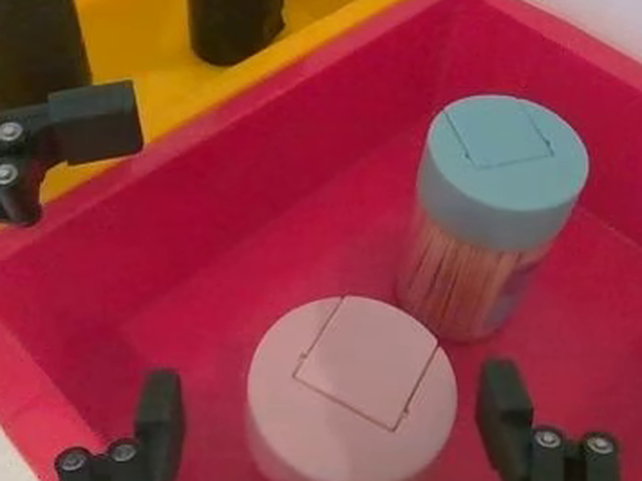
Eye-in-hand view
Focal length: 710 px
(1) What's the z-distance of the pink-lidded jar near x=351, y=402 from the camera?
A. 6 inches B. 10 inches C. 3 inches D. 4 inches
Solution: A. 6 inches
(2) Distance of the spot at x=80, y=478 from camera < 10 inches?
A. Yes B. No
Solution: A. Yes
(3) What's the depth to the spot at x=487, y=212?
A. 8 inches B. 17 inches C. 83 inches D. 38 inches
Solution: A. 8 inches
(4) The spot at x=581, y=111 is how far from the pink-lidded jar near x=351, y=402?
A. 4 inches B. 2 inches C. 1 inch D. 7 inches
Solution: D. 7 inches
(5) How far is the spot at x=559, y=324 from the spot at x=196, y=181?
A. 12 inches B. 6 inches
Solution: B. 6 inches
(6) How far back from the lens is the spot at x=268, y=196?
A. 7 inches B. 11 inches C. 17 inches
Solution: B. 11 inches
